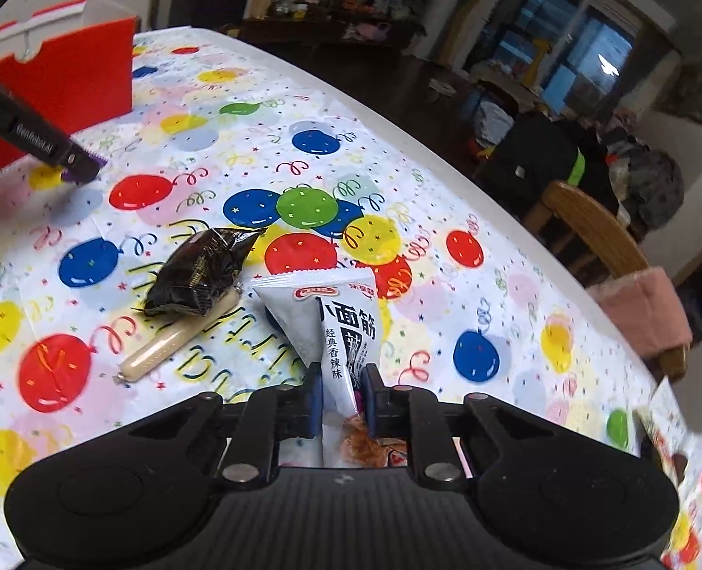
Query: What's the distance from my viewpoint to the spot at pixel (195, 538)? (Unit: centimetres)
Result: Approx. 3.7 centimetres.
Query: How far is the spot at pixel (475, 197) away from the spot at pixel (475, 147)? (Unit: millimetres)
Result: Approx. 2035 millimetres.
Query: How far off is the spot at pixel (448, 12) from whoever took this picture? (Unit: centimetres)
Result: Approx. 322.4 centimetres.
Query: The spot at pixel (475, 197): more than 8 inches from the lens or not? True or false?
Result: True.
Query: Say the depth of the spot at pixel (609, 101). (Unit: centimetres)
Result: Approx. 283.8 centimetres.
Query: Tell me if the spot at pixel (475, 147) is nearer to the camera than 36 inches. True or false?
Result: False.
